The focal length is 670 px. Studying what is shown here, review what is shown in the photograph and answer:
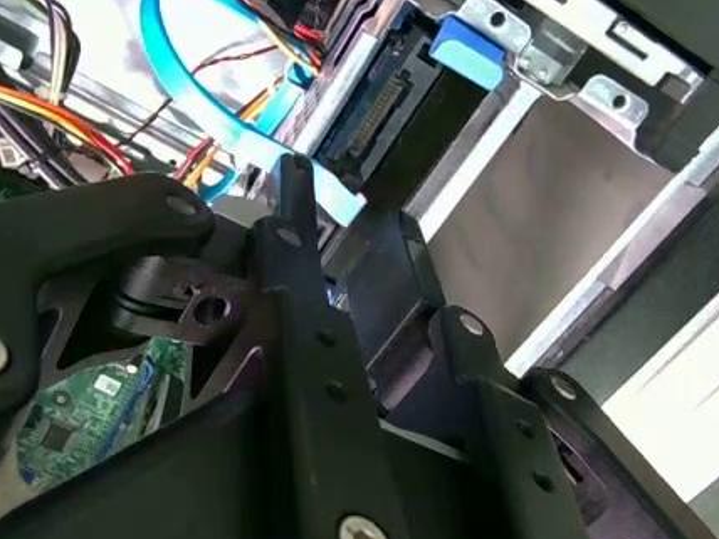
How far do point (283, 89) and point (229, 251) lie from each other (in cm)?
12.5

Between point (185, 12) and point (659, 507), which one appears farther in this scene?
point (185, 12)

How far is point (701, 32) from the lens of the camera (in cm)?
13.9

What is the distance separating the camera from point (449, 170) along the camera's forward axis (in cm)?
17.3

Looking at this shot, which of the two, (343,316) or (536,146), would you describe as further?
(536,146)

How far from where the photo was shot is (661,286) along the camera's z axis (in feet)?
0.552

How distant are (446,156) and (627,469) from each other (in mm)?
88

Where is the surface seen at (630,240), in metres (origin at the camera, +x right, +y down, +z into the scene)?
(0.066, -0.007, 0.169)

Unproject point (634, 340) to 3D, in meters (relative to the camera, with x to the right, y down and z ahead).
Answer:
(0.069, 0.018, 0.176)

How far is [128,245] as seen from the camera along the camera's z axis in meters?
0.095

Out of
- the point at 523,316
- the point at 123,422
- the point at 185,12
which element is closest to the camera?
the point at 523,316

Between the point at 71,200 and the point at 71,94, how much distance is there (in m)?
0.238

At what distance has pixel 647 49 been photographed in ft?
0.474

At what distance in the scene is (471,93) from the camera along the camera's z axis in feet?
0.532

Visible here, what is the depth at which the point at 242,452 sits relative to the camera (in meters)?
0.076

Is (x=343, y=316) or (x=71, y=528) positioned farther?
(x=343, y=316)

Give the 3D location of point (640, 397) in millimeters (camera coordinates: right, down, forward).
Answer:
(168, 77, 418)

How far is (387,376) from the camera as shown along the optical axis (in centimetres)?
13.4

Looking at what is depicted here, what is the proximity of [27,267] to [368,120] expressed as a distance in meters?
0.106

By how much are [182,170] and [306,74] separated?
0.218 ft

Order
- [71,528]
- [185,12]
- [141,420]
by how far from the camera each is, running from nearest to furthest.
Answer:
[71,528]
[185,12]
[141,420]

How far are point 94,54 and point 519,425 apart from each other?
10.81 inches

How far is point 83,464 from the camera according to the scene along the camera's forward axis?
15.57 inches
